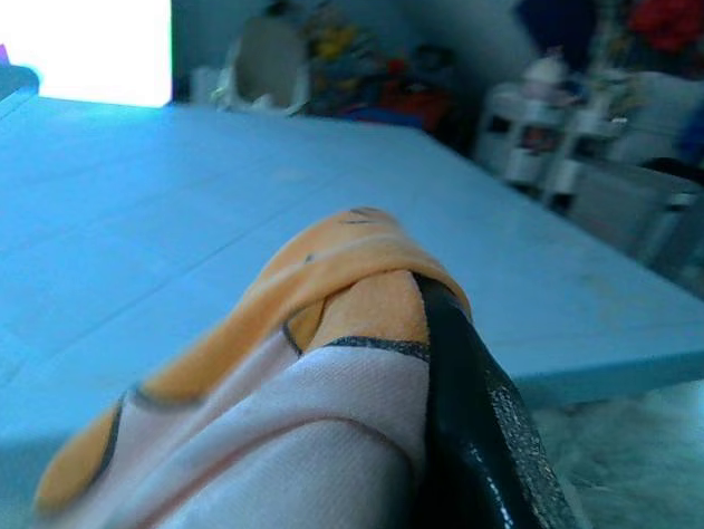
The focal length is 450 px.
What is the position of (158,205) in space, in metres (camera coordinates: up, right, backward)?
(0.058, -0.189, -0.437)

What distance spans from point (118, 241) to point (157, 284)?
0.246 feet

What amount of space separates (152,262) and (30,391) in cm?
14.1

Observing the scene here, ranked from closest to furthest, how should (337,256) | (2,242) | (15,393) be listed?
(337,256) < (15,393) < (2,242)

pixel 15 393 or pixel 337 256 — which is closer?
pixel 337 256

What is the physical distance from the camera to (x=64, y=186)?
442 millimetres

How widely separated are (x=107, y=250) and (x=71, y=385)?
0.498ft

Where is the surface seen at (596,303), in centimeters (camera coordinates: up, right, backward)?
(-3.6, 22.6, -41.2)

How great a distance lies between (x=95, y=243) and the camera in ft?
1.153

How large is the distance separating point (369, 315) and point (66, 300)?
11.08 inches

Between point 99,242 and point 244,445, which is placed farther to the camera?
point 99,242

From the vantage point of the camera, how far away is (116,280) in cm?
31.0

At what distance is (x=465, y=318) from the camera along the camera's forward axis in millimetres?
69

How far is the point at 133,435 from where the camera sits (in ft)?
0.349

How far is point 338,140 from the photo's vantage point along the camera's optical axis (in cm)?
84.6

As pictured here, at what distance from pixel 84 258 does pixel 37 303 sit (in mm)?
62

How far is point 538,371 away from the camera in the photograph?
11.84 inches

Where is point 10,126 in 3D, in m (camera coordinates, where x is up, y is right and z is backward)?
(0.185, -0.457, -0.593)

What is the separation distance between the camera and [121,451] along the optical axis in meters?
0.106

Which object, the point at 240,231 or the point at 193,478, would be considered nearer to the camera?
the point at 193,478

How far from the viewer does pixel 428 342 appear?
6.3cm

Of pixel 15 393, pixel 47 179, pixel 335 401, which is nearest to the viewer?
pixel 335 401
